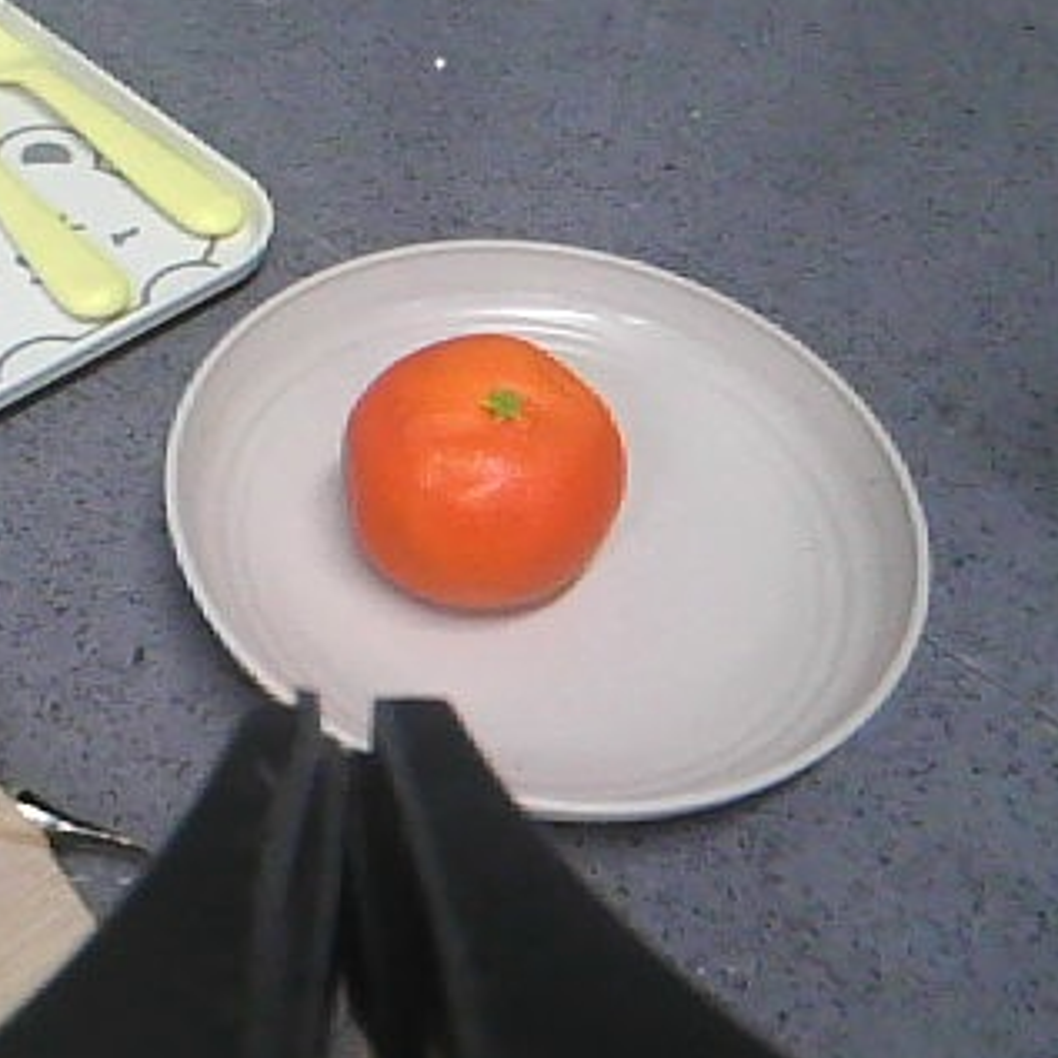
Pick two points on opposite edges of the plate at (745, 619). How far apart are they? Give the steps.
Real size ≈ 19.5 cm
Opposite edges: (188, 391), (908, 656)
Size in the image = √((908 - 188)² + (656 - 391)²) = 767 px
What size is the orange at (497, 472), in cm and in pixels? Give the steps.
Real size ≈ 7.0 cm
Opposite edges: (345, 472), (625, 472)
Size in the image = 625 - 345 = 280 px
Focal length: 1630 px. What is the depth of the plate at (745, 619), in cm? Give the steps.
Distance = focal length · real size / size in the image = 1630 · 19.5 / 767 = 41.4 cm
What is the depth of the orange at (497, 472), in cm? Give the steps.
Distance = focal length · real size / size in the image = 1630 · 7.0 / 280 = 40.8 cm
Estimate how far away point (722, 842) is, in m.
0.388
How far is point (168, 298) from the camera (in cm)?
48.4
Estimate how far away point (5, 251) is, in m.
0.512
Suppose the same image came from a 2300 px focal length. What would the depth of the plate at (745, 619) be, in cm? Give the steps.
Distance = focal length · real size / size in the image = 2300 · 19.5 / 767 = 58.5 cm
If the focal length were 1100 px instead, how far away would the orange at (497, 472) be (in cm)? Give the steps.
Distance = focal length · real size / size in the image = 1100 · 7.0 / 280 = 27.5 cm
